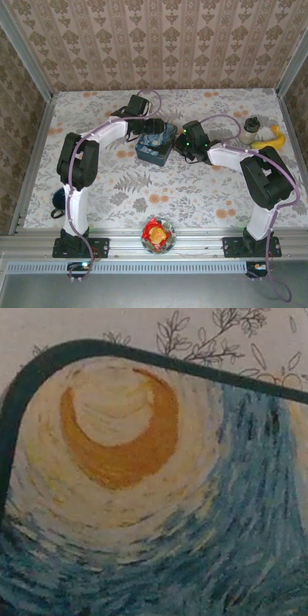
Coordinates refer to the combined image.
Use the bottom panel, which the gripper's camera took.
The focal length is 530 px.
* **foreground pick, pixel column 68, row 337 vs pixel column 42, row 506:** pixel column 42, row 506
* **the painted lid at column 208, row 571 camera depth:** 8.9 cm
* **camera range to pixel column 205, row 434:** 8.9 cm
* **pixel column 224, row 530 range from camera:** 9.0 cm
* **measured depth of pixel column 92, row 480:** 8.2 cm
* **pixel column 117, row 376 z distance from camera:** 8.3 cm
